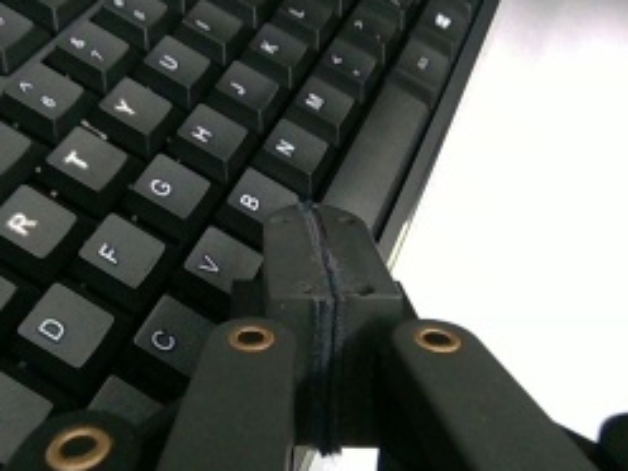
How distant is the keyboard @ (x=105, y=102) from pixel (x=231, y=414)?
[A] 5.2 centimetres
[B] 9.6 centimetres
[C] 17.9 centimetres
[D] 2.8 centimetres

B

How distant is pixel (x=578, y=77) from pixel (x=229, y=175)?
[A] 16.0 centimetres
[B] 25.5 centimetres

A

How distant is pixel (x=401, y=464) from pixel (x=153, y=77)?
[A] 10.9 centimetres
[B] 26.0 centimetres
[C] 16.8 centimetres
[D] 7.0 centimetres

A

How distant is pixel (x=29, y=59) from pixel (x=244, y=16)?
[A] 6.2 centimetres
[B] 11.1 centimetres
[C] 35.4 centimetres
[D] 19.8 centimetres

A

I'm checking: the keyboard @ (x=105, y=102) further than 6 centimetres from the camera?
[A] Yes
[B] No

A

What distance is pixel (x=231, y=414) from the camera at?
[A] 10.6 centimetres
[B] 37.6 centimetres
[C] 5.6 centimetres
[D] 19.9 centimetres

C

Depth reading at pixel (x=229, y=175)?
[A] 1.3 centimetres
[B] 13.3 centimetres
[C] 2.8 centimetres
[D] 6.1 centimetres

B

Given pixel (x=244, y=16) and pixel (x=29, y=59), return the one farther from the camera.
[A] pixel (x=29, y=59)
[B] pixel (x=244, y=16)

B

